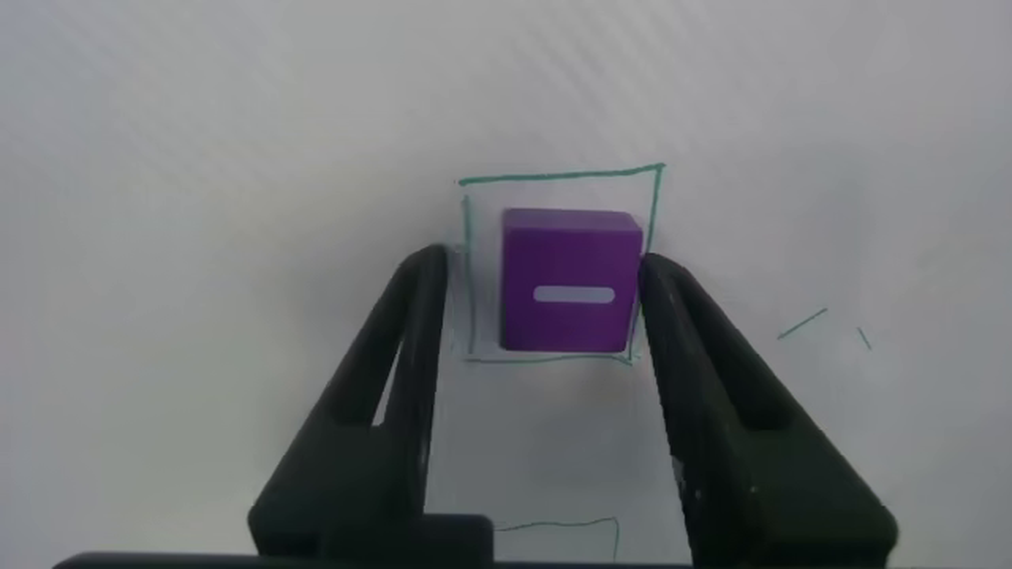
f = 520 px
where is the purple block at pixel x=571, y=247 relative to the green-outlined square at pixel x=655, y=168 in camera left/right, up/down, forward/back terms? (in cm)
left 1.9, down 1.8, forward 0.4
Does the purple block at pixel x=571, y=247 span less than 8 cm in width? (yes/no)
yes
